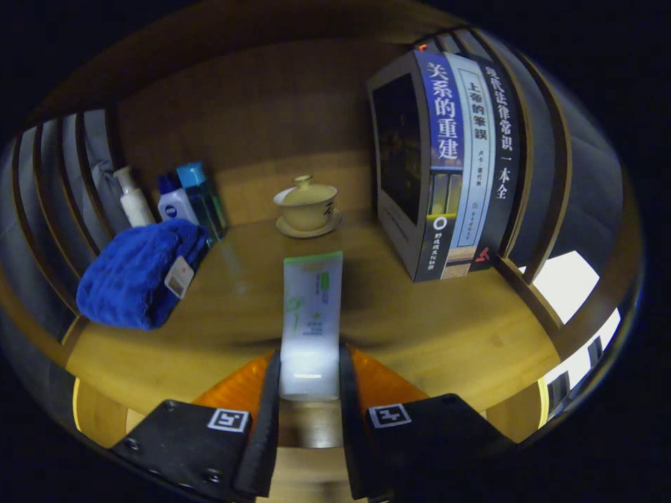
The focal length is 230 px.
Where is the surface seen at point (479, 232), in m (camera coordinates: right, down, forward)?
(0.147, -0.023, 0.200)

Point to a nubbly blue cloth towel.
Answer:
[139, 272]

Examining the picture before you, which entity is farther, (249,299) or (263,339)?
(249,299)

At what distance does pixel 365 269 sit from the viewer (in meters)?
0.252

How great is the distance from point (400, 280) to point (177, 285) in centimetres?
25.0

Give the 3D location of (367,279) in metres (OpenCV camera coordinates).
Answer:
(0.034, 0.034, 0.237)

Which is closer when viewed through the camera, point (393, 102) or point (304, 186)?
point (393, 102)

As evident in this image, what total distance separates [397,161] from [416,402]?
235 mm

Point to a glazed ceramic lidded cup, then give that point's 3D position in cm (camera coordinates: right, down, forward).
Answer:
[307,202], at (-3.4, -7.1, 28.0)

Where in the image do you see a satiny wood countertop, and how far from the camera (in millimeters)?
[449,328], 173 millimeters

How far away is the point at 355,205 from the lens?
0.392 metres

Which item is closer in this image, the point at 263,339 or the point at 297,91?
the point at 263,339

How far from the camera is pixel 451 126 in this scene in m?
0.134

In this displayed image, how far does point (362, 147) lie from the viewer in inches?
12.96

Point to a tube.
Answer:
[311,314]

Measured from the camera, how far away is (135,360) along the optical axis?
0.131 metres

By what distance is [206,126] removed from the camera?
0.264 meters

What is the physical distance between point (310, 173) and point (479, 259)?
281 mm

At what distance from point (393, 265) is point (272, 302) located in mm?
139

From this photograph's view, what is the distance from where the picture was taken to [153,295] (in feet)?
0.562

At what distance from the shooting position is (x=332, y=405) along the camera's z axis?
120mm
